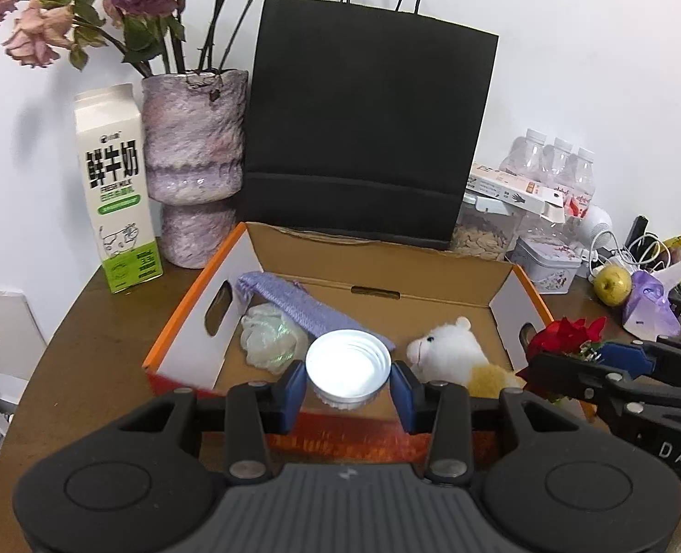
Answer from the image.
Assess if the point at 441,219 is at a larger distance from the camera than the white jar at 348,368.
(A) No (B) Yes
(B) Yes
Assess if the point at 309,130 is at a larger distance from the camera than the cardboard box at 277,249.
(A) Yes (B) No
(B) No
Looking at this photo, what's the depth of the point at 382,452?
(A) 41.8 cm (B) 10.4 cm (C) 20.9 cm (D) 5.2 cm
(C) 20.9 cm
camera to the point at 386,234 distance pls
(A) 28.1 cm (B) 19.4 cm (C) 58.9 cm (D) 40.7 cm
(D) 40.7 cm
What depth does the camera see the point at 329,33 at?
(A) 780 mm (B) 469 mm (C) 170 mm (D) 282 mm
(D) 282 mm
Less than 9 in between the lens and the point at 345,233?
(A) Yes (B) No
(B) No
